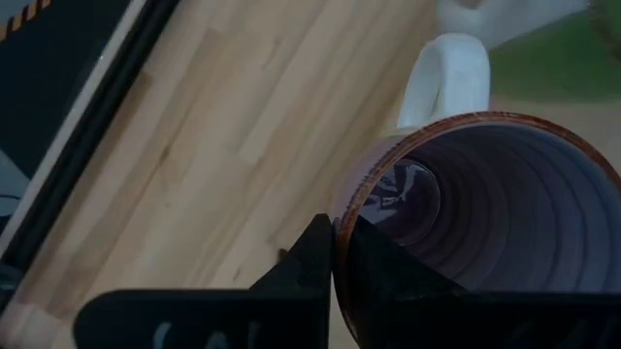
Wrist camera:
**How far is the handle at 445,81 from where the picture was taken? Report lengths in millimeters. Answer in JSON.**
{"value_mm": 101}

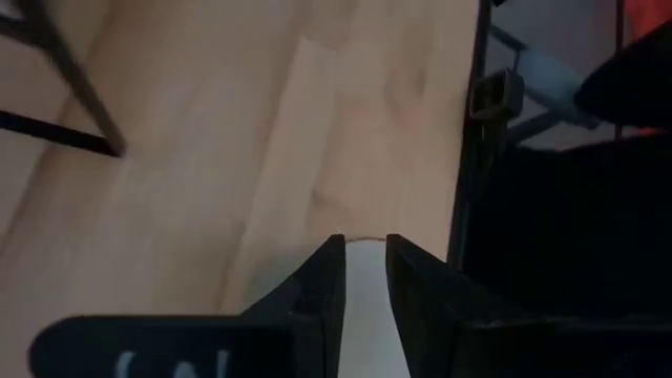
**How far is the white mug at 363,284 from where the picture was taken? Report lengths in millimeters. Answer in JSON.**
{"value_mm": 161}

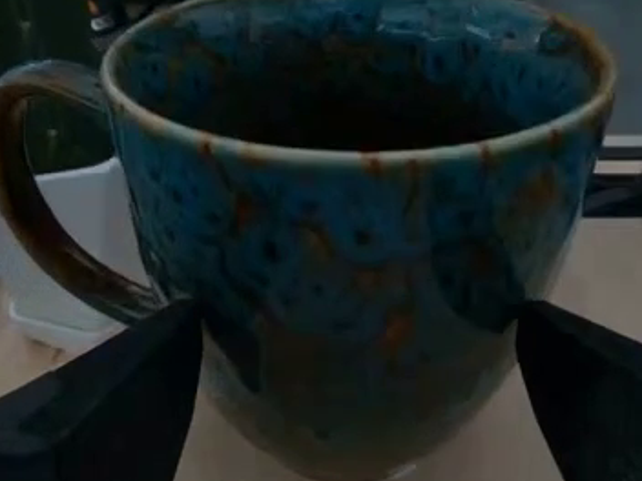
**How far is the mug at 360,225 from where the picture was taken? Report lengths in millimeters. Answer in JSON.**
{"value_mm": 84}

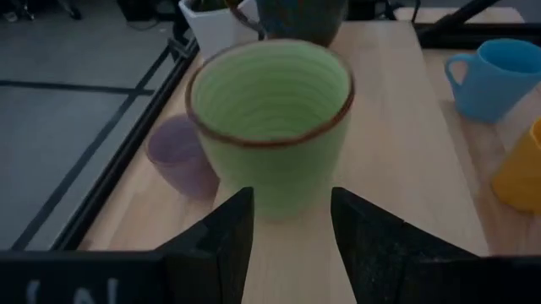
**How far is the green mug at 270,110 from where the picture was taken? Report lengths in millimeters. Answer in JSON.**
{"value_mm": 192}

